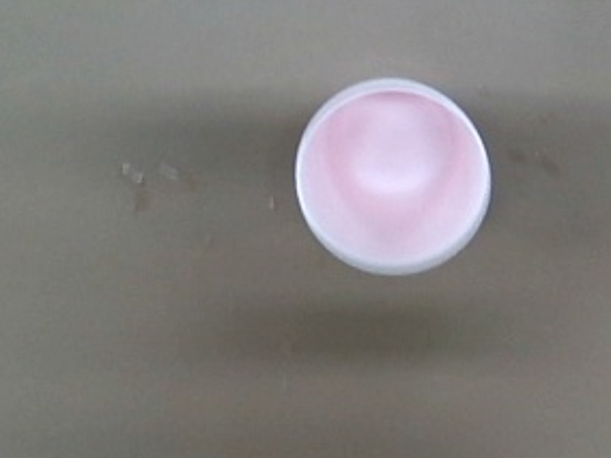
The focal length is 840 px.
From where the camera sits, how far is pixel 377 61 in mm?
399

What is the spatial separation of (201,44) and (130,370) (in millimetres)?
177

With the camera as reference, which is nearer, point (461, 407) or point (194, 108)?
point (194, 108)

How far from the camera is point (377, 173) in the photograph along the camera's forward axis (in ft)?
1.299

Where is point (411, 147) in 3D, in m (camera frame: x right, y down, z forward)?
(0.051, -0.038, 0.391)

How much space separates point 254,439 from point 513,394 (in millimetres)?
145

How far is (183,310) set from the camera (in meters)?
0.444

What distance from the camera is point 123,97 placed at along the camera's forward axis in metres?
0.413

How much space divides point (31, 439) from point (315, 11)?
10.97 inches

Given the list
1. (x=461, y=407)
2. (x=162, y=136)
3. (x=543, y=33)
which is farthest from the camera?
(x=461, y=407)

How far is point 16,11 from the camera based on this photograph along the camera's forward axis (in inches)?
15.95

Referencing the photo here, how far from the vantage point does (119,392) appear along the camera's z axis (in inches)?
18.15

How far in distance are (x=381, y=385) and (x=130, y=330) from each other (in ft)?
0.448

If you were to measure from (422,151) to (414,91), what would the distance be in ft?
0.101

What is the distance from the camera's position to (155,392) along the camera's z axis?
0.460m

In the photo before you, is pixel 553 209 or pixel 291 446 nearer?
pixel 553 209

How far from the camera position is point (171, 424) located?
465 millimetres

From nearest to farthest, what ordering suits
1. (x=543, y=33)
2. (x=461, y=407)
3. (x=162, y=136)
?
1. (x=543, y=33)
2. (x=162, y=136)
3. (x=461, y=407)

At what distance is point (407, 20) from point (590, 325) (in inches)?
7.31

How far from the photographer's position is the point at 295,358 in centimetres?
44.8

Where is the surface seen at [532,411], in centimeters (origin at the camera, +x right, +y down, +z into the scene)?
(12.6, 10.2, 44.8)

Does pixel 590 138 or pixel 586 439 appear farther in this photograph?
pixel 586 439

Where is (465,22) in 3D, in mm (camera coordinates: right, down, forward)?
(76, -97, 391)
